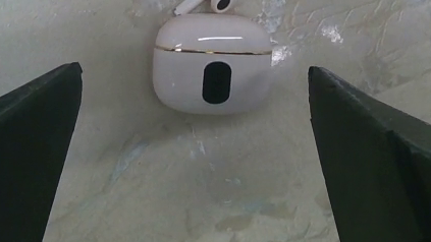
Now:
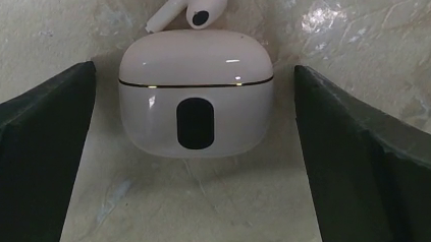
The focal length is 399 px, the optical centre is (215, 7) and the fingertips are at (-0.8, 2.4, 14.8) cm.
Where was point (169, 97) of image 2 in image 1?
[198, 60]
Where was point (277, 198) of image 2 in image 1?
[262, 158]
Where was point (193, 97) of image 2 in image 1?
[217, 61]
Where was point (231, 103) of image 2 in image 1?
[245, 67]
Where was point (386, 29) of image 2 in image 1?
[346, 27]
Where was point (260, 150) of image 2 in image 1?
[253, 115]
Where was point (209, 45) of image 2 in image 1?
[229, 23]
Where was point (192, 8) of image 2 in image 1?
out of view
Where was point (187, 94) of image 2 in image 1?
[213, 58]
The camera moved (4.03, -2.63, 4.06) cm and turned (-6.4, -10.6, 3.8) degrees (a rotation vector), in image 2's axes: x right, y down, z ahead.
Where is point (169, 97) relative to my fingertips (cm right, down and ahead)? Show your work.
In image 1: (198, 60)
Lens distortion: small
Without the rotation = (198, 60) rotated by (6.4, 10.6, -3.8) degrees = (274, 14)
Shift in x = 274 - 169 = 105 px
Pixels from centre = 274 - 215 = 59 px
Depth = (focal length * move right - pixels from centre * move ahead) / shift = (399 * 4.03 - 59 * 4.06) / 105 = (1607.97 - 239.54) / 105 = 1368.43 / 105 = 13.0 cm
Right of the camera = (x - centre x) * depth / focal length = (169 - 215) * 13.0 / 399 = -1.5 cm
Down from the camera = (y - centre y) * depth / focal length = (97 - 7) * 13.0 / 399 = 2.9 cm
Offset = (right, down, depth) - fingertips = (-1.5, 2.9, 13.0) - (-0.8, 2.4, 14.8) = (-0.7, 0.5, -1.8) cm
Between the fingers? maybe
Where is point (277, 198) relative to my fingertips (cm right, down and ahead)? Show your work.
In image 1: (262, 158)
Lens distortion: small
Without the rotation = (262, 158) rotated by (6.4, 10.6, -3.8) degrees = (345, 108)
Shift in y = 108 - 198 = -90 px
Pixels from centre = 108 - 7 = 101 px
Depth = (focal length * move down - pixels from centre * move ahead) / shift = (399 * (-2.63) - 101 * 4.06) / (-90) = (-1049.37 - 410.06) / (-90) = -1459.43 / (-90) = 16.2 cm
Right of the camera ~ 2.6 cm
Down from the camera ~ 7.9 cm
Offset = (right, down, depth) - fingertips = (2.6, 7.9, 16.2) - (-0.8, 2.4, 14.8) = (3.4, 5.5, 1.4) cm
Between the fingers? no
